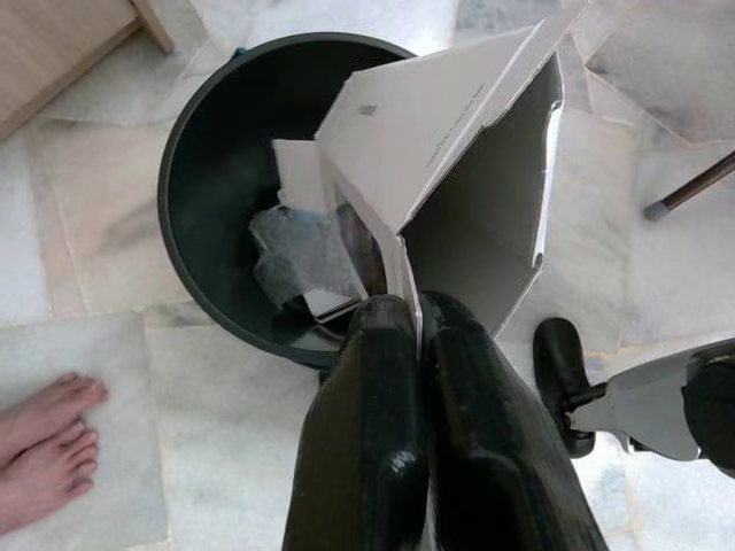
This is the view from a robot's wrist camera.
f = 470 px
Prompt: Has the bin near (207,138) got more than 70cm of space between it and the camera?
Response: No

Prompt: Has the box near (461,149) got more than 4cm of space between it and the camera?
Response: Yes

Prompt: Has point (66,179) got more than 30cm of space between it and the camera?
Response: Yes

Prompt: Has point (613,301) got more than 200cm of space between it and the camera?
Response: No

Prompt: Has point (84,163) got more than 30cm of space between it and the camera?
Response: Yes

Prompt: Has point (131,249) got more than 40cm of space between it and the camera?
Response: Yes

